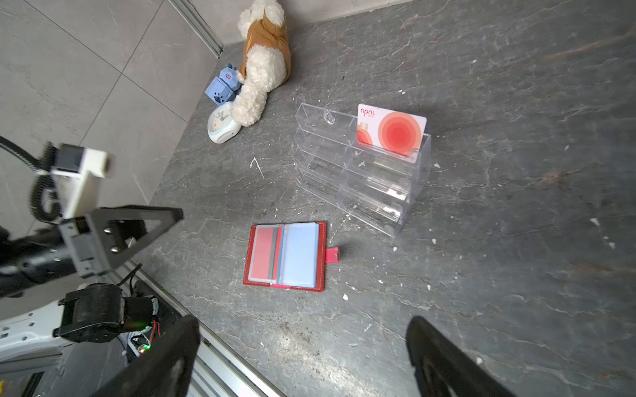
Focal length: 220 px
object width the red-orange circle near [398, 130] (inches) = 2
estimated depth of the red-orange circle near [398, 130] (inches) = 10
